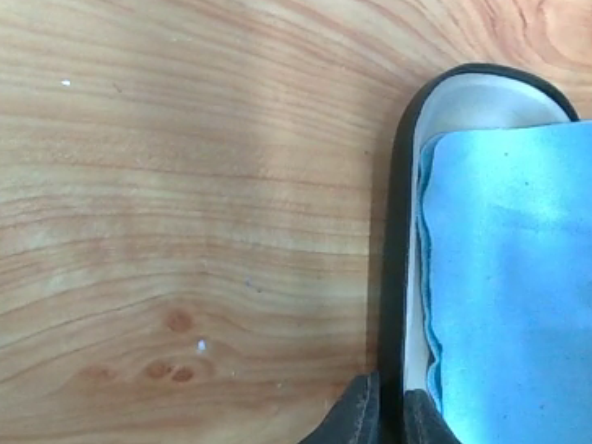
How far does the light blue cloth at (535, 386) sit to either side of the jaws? 1.6in right
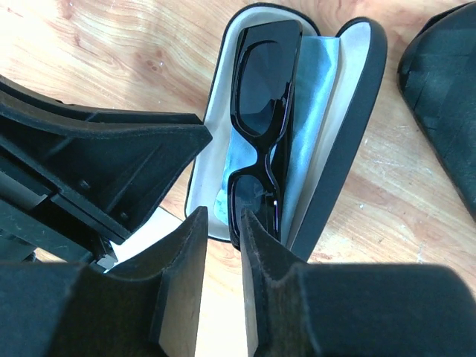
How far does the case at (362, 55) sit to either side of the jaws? 2.4in right
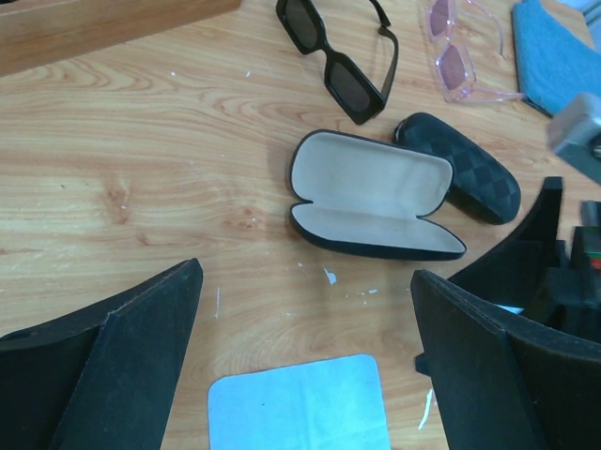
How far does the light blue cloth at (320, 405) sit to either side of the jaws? 0.5in right
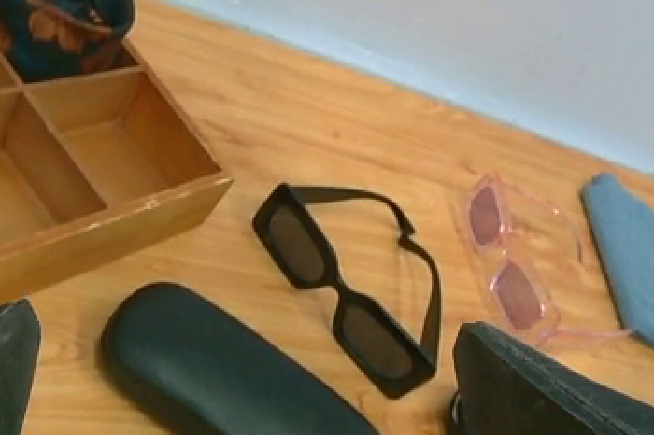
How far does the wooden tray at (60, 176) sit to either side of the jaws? 3.9in left
